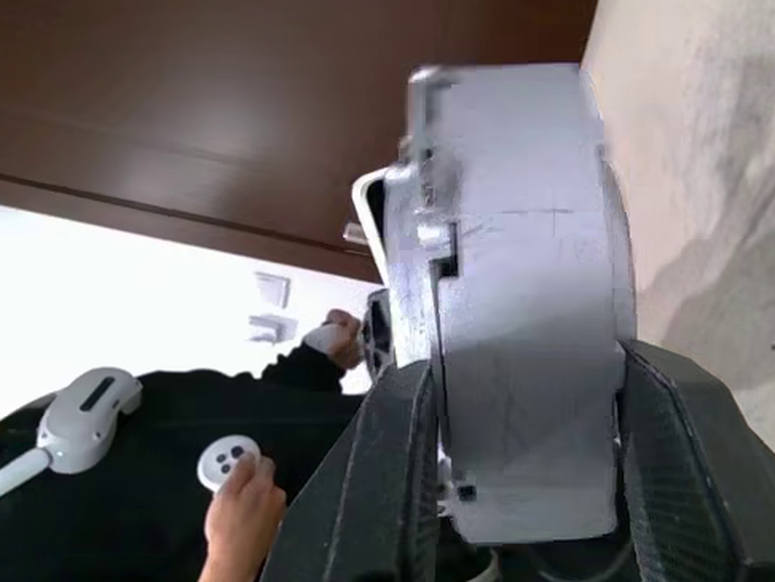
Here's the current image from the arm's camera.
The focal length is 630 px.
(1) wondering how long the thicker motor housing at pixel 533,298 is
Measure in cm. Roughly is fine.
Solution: 8 cm.
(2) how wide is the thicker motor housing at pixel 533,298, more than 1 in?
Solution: Yes.
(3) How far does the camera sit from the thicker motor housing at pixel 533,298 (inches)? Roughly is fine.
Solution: 4 in.
